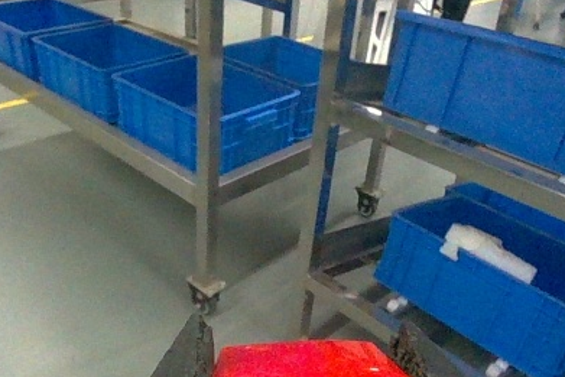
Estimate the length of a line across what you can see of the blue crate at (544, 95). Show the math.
Real size ≈ 17.5 cm
Opposite edges: (529, 161), (557, 46)
Size in the image = √((557 - 529)² + (161 - 46)²) = 118 px
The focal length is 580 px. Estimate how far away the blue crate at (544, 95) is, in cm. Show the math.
Depth = focal length × real size / size in the image = 580 × 17.5 / 118 = 86.0 cm
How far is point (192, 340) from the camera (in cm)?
9.4
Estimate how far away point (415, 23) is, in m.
1.000
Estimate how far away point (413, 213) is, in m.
1.310
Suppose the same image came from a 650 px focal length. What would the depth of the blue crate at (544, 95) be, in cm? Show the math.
Depth = focal length × real size / size in the image = 650 × 17.5 / 118 = 96.4 cm
